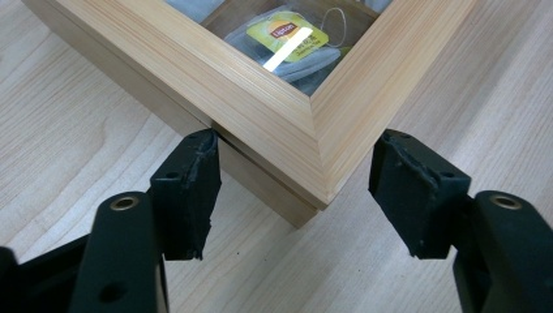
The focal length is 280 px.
**I'd like the distance from the camera to the yellow-tagged tea bag near x=287, y=35. Report lengths in millimetres.**
128 mm

**Estimate depth: the wooden tea box near x=261, y=84. Report lengths in millimetres.**
105 mm

**Next: the spot at pixel x=226, y=56 or the spot at pixel x=172, y=254, which is closer to the camera?**
the spot at pixel x=172, y=254

